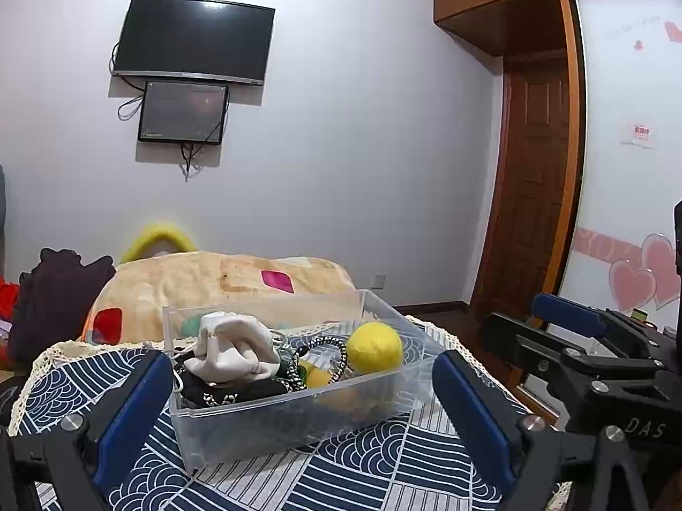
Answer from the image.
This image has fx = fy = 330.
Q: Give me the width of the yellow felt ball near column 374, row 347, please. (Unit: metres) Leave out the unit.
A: 0.049
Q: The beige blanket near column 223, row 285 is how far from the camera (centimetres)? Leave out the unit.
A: 79.4
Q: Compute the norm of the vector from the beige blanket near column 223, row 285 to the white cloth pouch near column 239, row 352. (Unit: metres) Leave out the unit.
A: 0.574
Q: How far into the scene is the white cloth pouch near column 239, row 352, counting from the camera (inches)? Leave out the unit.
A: 9.4
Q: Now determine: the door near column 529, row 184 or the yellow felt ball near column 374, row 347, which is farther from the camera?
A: door
